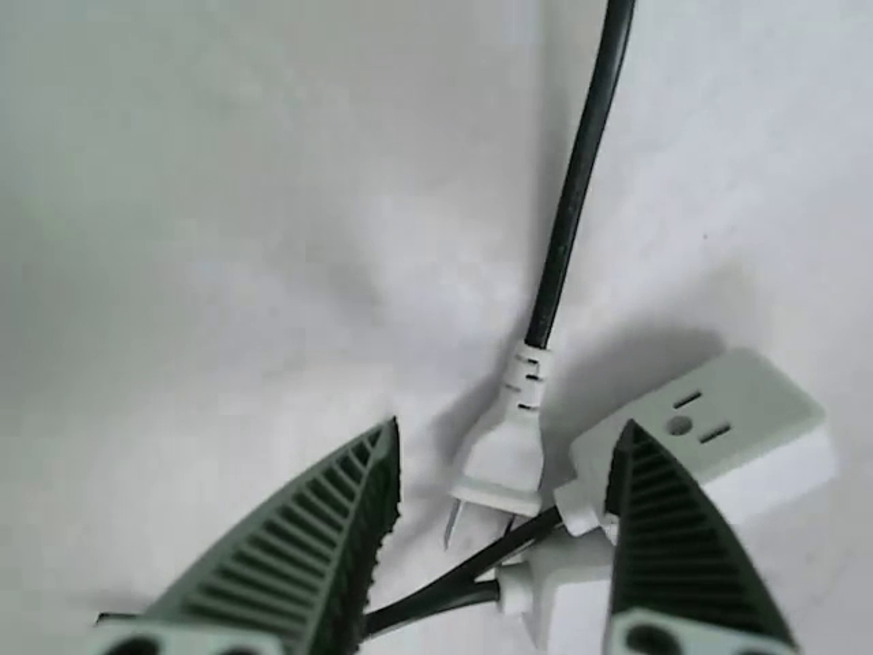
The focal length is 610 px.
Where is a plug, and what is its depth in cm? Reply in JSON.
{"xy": [498, 460], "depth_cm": 14.1}
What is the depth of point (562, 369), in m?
0.146
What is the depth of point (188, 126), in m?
0.128
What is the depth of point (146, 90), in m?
0.126
